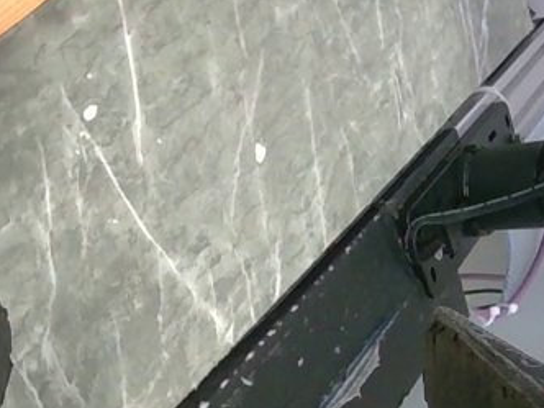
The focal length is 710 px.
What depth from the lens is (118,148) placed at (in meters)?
0.30

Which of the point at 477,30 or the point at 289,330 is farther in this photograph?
the point at 477,30

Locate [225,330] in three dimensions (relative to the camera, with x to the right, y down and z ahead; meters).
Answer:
(-0.023, 0.062, 0.346)

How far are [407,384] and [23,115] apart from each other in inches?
12.06

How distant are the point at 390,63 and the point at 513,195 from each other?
0.401ft

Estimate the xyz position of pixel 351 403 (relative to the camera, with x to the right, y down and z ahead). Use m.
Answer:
(0.046, 0.117, 0.413)

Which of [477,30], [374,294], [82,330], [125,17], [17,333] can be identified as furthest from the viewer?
[477,30]

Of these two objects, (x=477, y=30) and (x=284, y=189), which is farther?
(x=477, y=30)

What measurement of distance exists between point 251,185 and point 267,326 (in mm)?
76

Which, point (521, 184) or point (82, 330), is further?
point (521, 184)

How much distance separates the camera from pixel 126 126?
309 millimetres

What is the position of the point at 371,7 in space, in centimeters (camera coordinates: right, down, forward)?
(6.4, -12.8, 46.9)

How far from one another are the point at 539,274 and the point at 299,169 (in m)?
0.36

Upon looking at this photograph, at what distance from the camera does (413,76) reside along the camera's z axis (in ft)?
1.66

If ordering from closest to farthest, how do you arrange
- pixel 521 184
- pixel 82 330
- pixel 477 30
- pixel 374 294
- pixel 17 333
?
pixel 17 333, pixel 82 330, pixel 374 294, pixel 521 184, pixel 477 30

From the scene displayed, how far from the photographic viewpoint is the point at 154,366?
31.1 cm

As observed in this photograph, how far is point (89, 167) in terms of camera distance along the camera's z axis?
293mm

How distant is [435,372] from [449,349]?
11mm

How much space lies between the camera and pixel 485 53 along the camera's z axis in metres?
0.60

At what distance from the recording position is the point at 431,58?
528mm

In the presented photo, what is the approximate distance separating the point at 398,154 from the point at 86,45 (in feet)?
0.82

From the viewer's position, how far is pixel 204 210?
13.45 inches

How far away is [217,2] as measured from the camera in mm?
359
